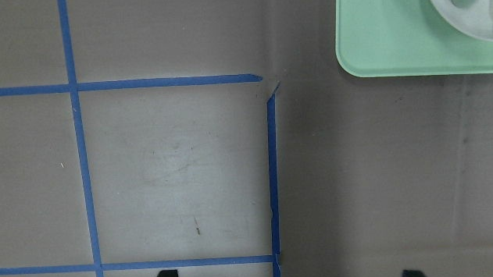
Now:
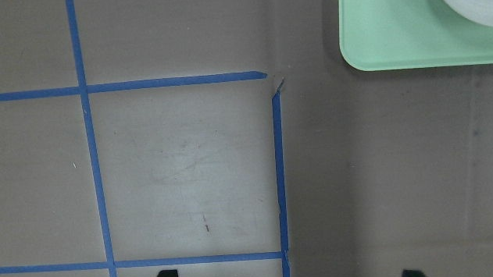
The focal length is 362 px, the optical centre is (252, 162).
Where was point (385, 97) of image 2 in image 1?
[379, 104]
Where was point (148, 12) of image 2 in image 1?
[142, 11]
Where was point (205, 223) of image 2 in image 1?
[197, 226]
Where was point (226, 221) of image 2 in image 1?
[218, 224]
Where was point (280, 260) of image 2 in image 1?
[270, 263]
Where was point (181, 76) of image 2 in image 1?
[175, 77]
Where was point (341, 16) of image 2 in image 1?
[338, 22]
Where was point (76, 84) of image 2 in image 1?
[66, 82]
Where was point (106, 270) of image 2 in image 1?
[93, 273]
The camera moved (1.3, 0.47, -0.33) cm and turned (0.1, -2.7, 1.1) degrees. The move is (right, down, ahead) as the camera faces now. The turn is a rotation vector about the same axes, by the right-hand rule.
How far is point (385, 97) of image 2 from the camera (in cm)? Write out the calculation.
In image 1: (379, 104)
Lens distortion: small
With the camera's turn undone = (379, 104) rotated by (-0.1, 2.7, -1.1) degrees = (397, 101)
Disparity in x = 397 - 385 = 12 px
Pixels from centre = 397 - 252 = 145 px
Depth = (focal length * move right - pixels from centre * move ahead) / disparity = (362 * 1.3 - 145 * (-0.33)) / 12 = (470.6 - (-47.85)) / 12 = 518.45 / 12 = 43.2 cm
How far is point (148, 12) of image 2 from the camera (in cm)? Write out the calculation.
In image 1: (142, 11)
Lens distortion: small
With the camera's turn undone = (142, 11) rotated by (-0.1, 2.7, -1.1) degrees = (158, 16)
Disparity in x = 158 - 148 = 10 px
Pixels from centre = 158 - 252 = -94 px
Depth = (focal length * move right - pixels from centre * move ahead) / disparity = (362 * 1.3 - (-94) * (-0.33)) / 10 = (470.6 - 31.02) / 10 = 439.58 / 10 = 44.0 cm
